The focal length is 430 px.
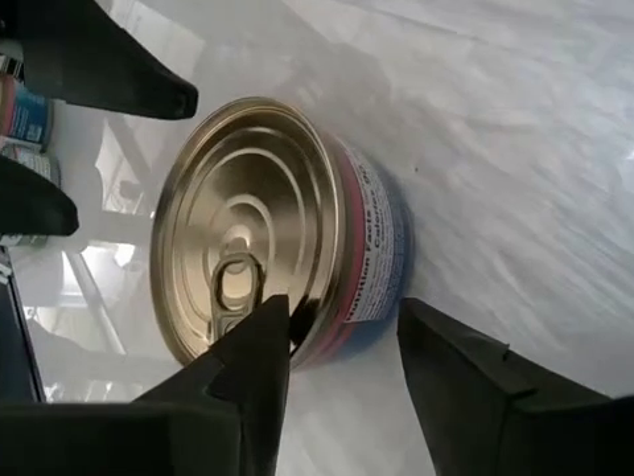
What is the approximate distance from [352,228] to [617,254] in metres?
0.064

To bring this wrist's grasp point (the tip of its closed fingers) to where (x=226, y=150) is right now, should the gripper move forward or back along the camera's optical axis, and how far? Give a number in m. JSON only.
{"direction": "forward", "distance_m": 0.024}

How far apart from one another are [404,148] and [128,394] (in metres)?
0.208

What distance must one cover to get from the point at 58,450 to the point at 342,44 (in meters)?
0.166

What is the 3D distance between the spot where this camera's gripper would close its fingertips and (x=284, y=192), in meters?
0.036

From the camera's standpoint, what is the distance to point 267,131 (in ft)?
0.400

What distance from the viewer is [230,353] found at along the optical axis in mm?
71

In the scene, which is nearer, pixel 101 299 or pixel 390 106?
pixel 390 106

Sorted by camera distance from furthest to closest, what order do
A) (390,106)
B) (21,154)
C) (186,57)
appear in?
(21,154)
(186,57)
(390,106)

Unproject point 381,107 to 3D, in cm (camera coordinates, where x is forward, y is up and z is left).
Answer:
(15.2, 4.6, -2.3)

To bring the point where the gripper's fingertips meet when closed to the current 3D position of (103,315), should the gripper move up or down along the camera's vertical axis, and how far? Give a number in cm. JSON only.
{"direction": "down", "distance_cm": 3.2}

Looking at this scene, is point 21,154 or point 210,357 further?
point 21,154

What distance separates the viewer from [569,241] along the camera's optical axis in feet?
0.360

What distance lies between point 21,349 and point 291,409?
0.325m

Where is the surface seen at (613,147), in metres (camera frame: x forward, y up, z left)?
(0.106, 0.022, -0.073)

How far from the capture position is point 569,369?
10.6cm

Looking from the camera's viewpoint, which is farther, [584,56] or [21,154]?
[21,154]

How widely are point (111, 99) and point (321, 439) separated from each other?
0.489 feet

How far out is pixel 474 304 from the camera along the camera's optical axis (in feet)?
0.403

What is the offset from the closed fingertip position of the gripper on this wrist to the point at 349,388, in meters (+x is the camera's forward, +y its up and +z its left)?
(0.037, -0.033, -0.004)

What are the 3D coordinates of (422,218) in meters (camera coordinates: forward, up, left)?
(0.137, 0.006, -0.034)

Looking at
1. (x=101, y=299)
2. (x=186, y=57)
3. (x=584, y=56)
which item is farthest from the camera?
(x=101, y=299)

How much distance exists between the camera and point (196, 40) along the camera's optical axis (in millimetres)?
237

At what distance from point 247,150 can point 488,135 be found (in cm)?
7.2

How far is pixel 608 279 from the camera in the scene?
4.08 inches

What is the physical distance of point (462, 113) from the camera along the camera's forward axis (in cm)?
13.2

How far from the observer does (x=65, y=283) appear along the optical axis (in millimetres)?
319
